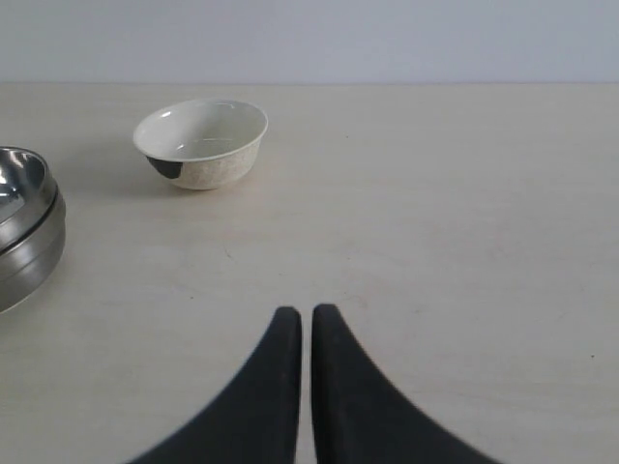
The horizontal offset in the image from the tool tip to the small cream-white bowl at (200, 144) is eleven centimetres to the left.
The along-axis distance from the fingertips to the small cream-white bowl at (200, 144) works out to forty centimetres.
